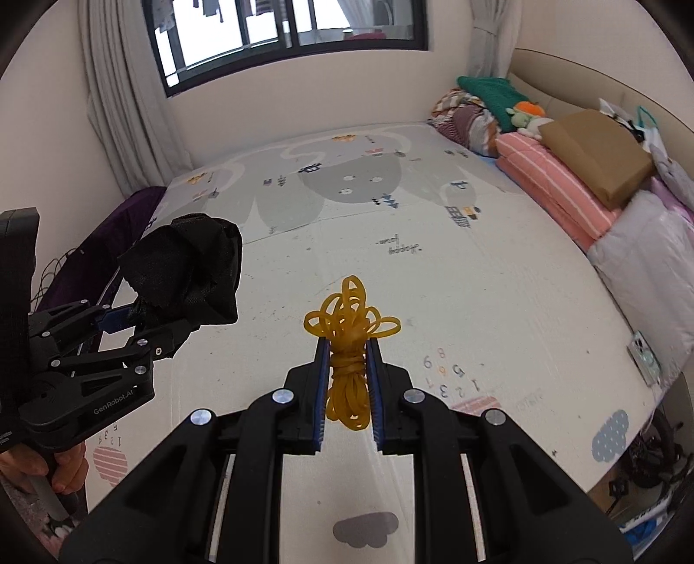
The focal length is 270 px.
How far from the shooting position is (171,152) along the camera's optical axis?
1125 mm

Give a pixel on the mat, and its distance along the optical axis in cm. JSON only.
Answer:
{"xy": [477, 282], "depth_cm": 56.9}

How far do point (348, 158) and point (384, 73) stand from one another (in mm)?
636

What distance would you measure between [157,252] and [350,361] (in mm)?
137

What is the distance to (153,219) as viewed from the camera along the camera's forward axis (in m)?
0.976

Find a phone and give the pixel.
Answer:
[646, 356]

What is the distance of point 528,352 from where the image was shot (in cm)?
44.3

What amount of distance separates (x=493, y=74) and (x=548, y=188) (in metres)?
0.996

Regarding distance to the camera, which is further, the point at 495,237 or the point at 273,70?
the point at 273,70

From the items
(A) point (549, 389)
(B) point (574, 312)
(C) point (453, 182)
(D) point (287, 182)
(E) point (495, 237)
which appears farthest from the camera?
(D) point (287, 182)

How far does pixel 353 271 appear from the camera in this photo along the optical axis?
62.4 cm

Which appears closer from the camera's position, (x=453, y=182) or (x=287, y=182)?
(x=453, y=182)

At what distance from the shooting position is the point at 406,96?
4.031 ft

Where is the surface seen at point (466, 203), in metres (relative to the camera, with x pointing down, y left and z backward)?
(-0.239, -0.380, -0.764)

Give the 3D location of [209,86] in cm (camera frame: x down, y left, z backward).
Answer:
(-100.3, 71.2, -98.4)

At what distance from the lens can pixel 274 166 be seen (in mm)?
1071

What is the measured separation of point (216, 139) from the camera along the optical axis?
1209mm

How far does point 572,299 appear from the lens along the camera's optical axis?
0.503 m

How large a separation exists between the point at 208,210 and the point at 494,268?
0.972m
